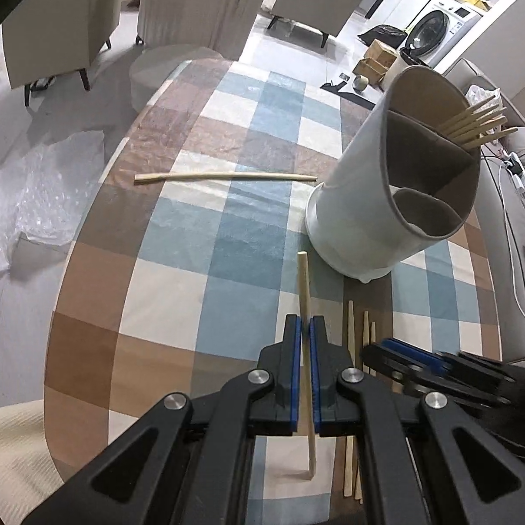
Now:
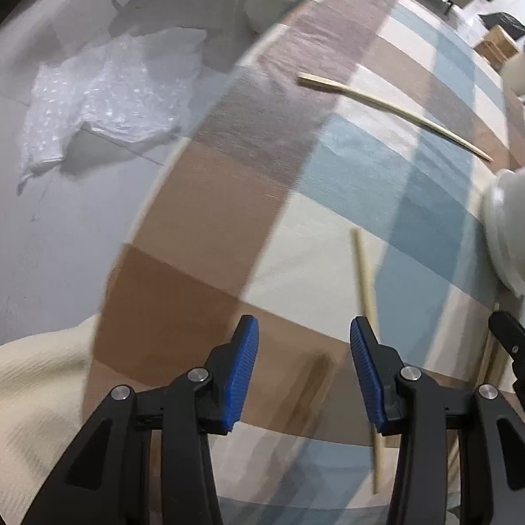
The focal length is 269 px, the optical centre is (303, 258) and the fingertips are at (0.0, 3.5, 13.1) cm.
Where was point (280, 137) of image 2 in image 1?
[125, 226]
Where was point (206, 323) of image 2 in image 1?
[102, 351]
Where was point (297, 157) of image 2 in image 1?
[137, 236]
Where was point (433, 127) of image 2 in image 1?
[243, 176]
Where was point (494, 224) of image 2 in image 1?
[312, 231]
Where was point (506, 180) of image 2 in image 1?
[319, 191]
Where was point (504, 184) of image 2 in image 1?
[315, 195]
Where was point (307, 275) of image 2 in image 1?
[153, 310]
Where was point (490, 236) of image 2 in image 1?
[314, 242]
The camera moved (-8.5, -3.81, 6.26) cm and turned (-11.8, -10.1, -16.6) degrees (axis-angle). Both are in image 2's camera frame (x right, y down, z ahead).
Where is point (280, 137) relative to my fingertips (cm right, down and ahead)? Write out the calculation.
Match in image 1: (125, 226)
Lens distortion: too large to triangulate
Depth by eye ≈ 13.9 cm
Right of the camera ≈ -1.3 cm
Down from the camera ≈ -6.8 cm
From the fingertips = (right, down, depth) - fingertips = (-1.3, -6.8, 13.9) - (0.0, 3.5, 13.1) = (-1.3, -10.3, 0.8) cm
If I closed now, would that point be between the fingertips? no
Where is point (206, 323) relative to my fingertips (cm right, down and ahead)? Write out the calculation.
Match in image 1: (102, 351)
Lens distortion: too large to triangulate
Depth by eye ≈ 12.1 cm
Right of the camera ≈ -4.7 cm
Down from the camera ≈ 3.1 cm
From the fingertips = (right, down, depth) - fingertips = (-4.7, 3.1, 12.1) - (0.0, 3.5, 13.1) = (-4.7, -0.4, -1.0) cm
If I closed now, would that point be between the fingertips? maybe
